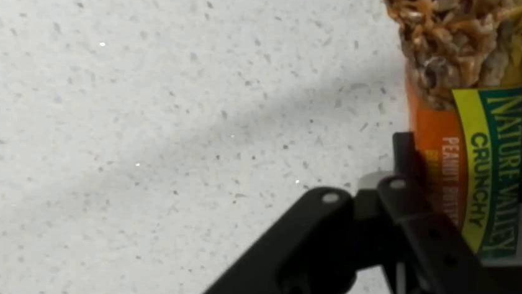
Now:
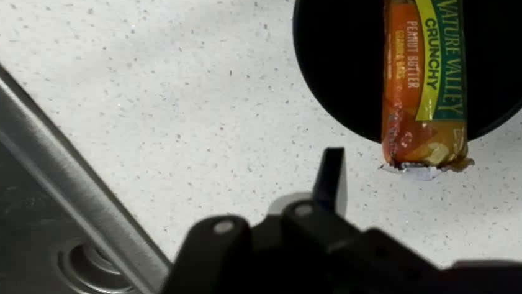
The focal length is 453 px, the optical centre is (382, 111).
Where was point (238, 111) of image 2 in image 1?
out of view
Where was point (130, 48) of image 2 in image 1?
out of view
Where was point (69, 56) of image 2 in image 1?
out of view
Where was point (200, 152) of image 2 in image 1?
out of view
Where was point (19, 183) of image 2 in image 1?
out of view
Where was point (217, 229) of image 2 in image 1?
on the gripper
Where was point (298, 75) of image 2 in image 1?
out of view
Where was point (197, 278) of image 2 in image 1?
on the gripper
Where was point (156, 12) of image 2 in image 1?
out of view
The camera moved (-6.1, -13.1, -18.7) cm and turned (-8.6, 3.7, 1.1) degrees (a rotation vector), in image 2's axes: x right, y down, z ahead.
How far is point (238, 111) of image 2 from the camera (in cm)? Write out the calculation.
Same point in image 1: out of view, so can't triangulate
Depth by eye: about 30.0 cm
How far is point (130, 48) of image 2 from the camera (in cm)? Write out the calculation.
Same point in image 1: out of view, so can't triangulate
Depth by eye: about 27.8 cm
